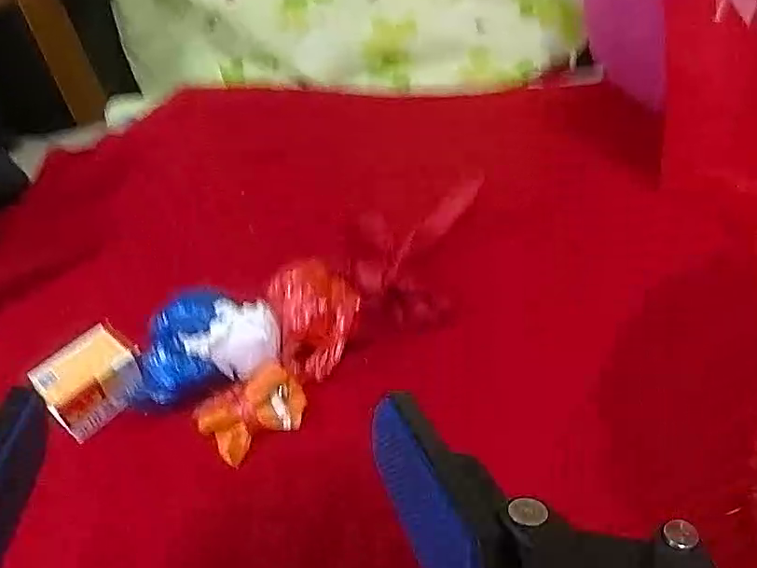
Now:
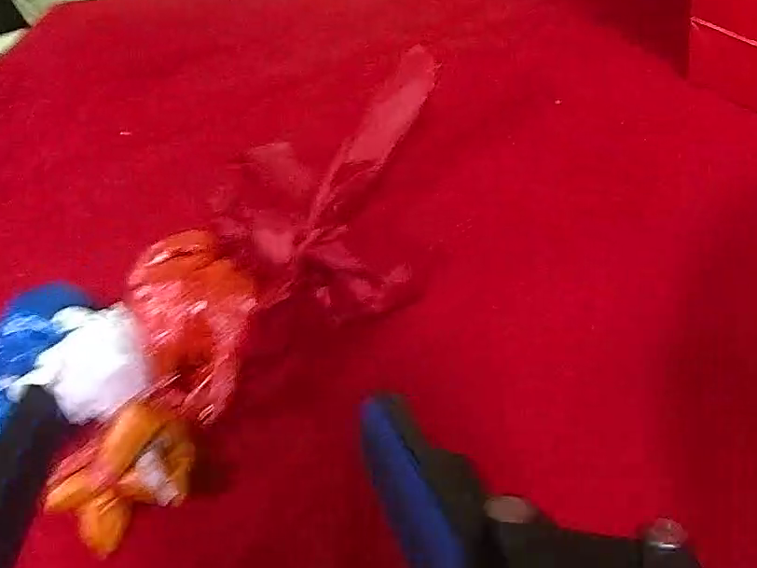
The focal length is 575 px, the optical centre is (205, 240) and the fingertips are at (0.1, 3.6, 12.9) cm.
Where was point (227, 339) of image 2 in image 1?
[338, 326]
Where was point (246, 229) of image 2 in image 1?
[351, 265]
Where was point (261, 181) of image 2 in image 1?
[361, 236]
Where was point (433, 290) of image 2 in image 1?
[467, 316]
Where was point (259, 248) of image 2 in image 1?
[359, 278]
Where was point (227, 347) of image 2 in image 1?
[338, 331]
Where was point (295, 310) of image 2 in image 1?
[381, 316]
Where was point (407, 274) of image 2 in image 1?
[450, 304]
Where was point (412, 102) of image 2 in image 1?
[469, 194]
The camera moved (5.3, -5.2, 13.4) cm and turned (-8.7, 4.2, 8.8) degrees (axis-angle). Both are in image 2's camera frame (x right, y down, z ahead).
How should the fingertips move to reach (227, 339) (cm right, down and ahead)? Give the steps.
In image 1: (338, 326)
Lens distortion: small
With the camera's turn undone = (338, 326) rotated by (8.7, -4.2, -8.8) degrees = (298, 220)
Parallax in y = 220 - 339 = -119 px
Pixels from centre = 220 - 240 = -20 px
Depth = (focal length · move down - pixels from centre · move ahead) / parallax = (575 · (-5.2) - (-20) · 13.4) / (-119) = (-2990 - (-268)) / (-119) = -2722 / (-119) = 22.9 cm
Right of the camera = (x - centre x) · depth / focal length = (227 - 205) · 22.9 / 575 = 0.9 cm
Down from the camera = (y - centre y) · depth / focal length = (339 - 240) · 22.9 / 575 = 3.9 cm
Offset = (right, down, depth) - fingertips = (0.9, 3.9, 22.9) - (0.1, 3.6, 12.9) = (0.8, 0.3, 10.0) cm
Between the fingers? no
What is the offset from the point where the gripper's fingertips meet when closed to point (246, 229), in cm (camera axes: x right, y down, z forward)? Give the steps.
In image 1: (351, 265)
Lens distortion: small
With the camera's turn undone = (351, 265) rotated by (8.7, -4.2, -8.8) degrees = (303, 159)
Parallax in y = 159 - 229 = -70 px
Pixels from centre = 159 - 240 = -81 px
Depth = (focal length · move down - pixels from centre · move ahead) / parallax = (575 · (-5.2) - (-81) · 13.4) / (-70) = (-2990 - (-1085.4)) / (-70) = -1904.6 / (-70) = 27.2 cm
Right of the camera = (x - centre x) · depth / focal length = (246 - 205) · 27.2 / 575 = 1.9 cm
Down from the camera = (y - centre y) · depth / focal length = (229 - 240) · 27.2 / 575 = -0.5 cm
Offset = (right, down, depth) - fingertips = (1.9, -0.5, 27.2) - (0.1, 3.6, 12.9) = (1.8, -4.1, 14.3) cm
Between the fingers? no
